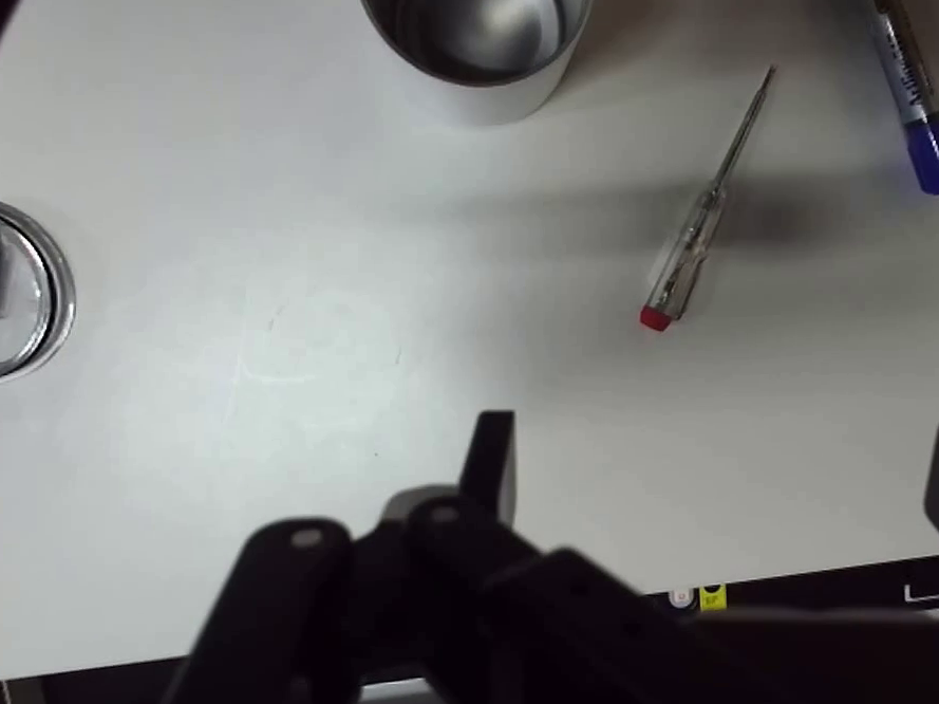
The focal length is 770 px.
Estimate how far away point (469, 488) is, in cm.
12.6
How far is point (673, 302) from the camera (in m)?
0.392
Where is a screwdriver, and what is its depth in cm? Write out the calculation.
Pixel: (664, 309)
Edges: (654, 329), (762, 106)
Span in pixels = sqrt((762 - 654)**2 + (329 - 106)**2) = 248 px
Physical span ~ 12.2 cm
Distance from the camera = focal length * physical span / span in pixels = 770 * 12.2 / 248 = 37.9 cm
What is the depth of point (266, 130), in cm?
36.0
